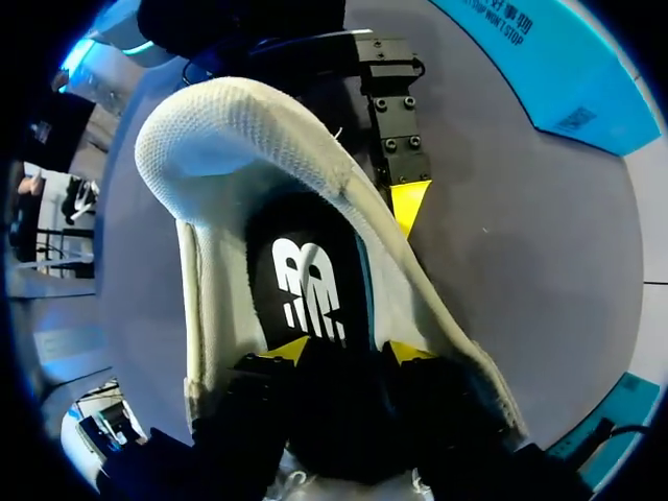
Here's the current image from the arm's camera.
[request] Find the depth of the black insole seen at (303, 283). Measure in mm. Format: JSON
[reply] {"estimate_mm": 113}
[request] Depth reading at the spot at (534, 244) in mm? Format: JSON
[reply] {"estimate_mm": 126}
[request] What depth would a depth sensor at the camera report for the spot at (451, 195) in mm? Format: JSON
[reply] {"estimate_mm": 134}
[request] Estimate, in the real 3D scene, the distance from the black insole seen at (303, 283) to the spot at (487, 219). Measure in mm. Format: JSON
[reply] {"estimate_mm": 130}
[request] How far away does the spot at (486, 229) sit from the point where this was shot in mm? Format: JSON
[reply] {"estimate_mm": 131}
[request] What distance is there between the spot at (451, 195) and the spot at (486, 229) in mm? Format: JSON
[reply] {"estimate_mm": 35}
